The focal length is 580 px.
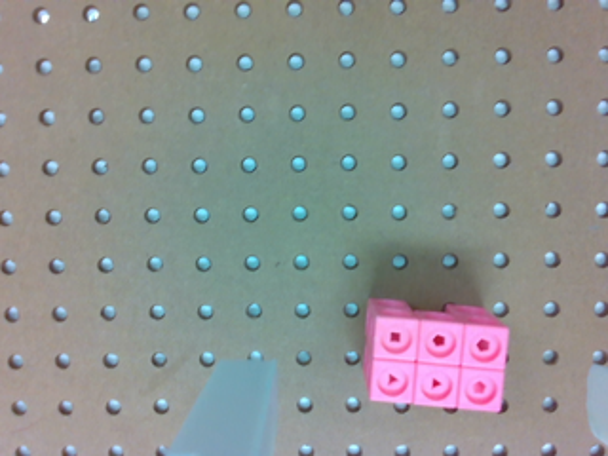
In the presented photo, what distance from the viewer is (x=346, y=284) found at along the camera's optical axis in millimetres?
291

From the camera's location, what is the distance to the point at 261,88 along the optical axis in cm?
28.4

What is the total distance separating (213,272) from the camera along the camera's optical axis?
0.957ft

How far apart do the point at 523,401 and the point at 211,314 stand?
0.533 feet

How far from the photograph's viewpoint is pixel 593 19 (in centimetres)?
27.8

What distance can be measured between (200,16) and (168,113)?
0.160 ft

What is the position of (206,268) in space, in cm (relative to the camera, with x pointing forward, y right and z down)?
(29.3, -5.0, 2.1)

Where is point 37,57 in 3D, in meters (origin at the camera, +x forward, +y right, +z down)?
(0.286, -0.130, -0.082)

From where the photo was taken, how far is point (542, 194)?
285 millimetres

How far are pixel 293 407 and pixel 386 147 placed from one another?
13.9cm

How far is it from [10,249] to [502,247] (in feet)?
0.802

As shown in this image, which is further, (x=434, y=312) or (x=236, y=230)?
(x=236, y=230)

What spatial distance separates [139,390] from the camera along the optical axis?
0.979 feet

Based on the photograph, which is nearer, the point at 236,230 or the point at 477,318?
the point at 477,318

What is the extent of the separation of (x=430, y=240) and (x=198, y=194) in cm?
11.7

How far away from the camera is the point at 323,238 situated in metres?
0.289

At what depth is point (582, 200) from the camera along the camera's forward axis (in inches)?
11.24

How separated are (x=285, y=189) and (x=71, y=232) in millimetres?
109

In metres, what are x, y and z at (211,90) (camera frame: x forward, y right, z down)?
(0.285, -0.045, -0.067)

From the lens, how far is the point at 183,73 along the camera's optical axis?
0.933 ft
